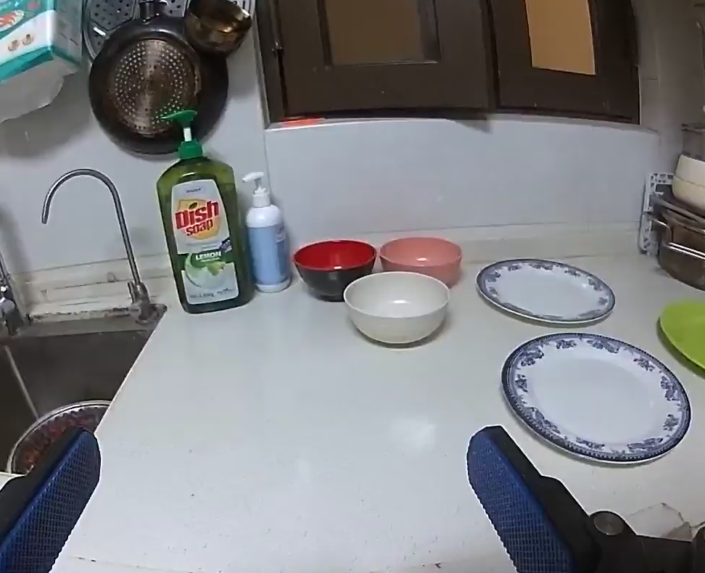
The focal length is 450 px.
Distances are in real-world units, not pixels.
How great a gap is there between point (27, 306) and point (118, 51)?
0.47m

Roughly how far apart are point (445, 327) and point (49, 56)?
0.60 meters

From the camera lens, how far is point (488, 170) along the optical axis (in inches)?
25.48

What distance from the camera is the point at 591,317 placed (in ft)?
1.61

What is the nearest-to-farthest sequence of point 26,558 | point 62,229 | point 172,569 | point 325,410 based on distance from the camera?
point 26,558, point 172,569, point 325,410, point 62,229

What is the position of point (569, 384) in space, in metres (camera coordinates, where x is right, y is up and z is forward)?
(0.215, -0.092, 0.393)

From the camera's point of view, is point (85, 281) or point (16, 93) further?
point (85, 281)

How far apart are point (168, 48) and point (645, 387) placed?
0.68 metres

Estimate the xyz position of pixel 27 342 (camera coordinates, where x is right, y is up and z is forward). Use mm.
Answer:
(-508, -87, 561)

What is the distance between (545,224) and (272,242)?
0.45 m

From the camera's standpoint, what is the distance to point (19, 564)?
53 millimetres

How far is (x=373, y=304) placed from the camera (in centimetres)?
53.0

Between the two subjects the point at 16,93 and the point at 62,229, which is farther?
the point at 62,229

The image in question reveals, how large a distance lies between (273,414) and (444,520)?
181 millimetres

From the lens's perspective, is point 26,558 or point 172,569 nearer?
point 26,558

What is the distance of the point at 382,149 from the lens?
0.62 m

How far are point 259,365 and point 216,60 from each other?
0.40 m

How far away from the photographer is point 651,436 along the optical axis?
0.31 meters

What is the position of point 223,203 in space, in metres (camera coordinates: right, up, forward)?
(-0.158, 0.104, 0.529)

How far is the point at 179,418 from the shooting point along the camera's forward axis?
373mm

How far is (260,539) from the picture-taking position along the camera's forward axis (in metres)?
0.26

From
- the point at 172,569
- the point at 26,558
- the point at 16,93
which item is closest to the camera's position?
the point at 26,558

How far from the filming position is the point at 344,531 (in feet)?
0.87
